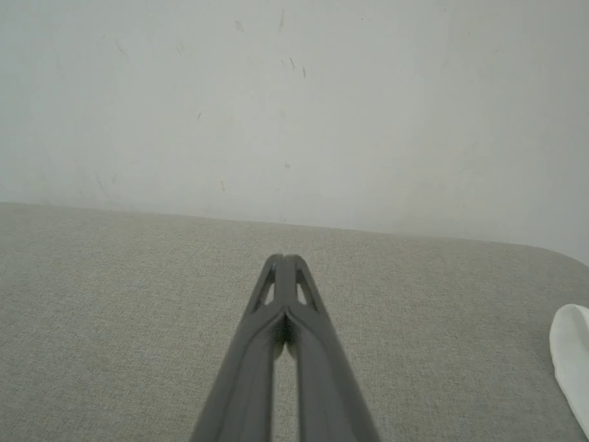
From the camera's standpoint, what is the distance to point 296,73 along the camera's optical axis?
1.611 ft

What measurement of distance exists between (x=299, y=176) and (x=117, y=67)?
359 millimetres

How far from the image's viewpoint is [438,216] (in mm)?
585

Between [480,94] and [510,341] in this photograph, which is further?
[480,94]

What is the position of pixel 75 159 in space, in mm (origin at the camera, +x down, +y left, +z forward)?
(-126, 450, 635)

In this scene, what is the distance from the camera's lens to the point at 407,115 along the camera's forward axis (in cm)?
50.2

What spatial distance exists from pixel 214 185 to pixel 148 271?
301 millimetres

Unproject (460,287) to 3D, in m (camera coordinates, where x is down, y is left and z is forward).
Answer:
(0.072, -0.180, 0.347)

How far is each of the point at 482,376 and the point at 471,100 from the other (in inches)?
15.57

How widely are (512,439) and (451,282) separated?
0.542 feet

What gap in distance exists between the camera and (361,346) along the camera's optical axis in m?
0.269

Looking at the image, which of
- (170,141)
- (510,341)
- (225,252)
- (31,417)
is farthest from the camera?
(170,141)

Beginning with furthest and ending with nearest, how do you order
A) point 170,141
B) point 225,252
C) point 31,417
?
point 170,141, point 225,252, point 31,417

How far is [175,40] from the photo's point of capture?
0.489m

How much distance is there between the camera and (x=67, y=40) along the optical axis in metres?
0.511

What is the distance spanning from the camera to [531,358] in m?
0.268

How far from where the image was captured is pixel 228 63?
497mm

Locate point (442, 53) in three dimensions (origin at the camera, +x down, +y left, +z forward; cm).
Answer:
(-23.7, -20.9, 45.1)

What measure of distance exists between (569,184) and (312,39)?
1.555 ft

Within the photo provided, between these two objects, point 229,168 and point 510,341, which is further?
point 229,168

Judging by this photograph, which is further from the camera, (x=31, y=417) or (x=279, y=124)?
(x=279, y=124)

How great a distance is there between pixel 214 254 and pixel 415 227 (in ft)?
1.291

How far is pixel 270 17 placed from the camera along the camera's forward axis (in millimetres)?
456
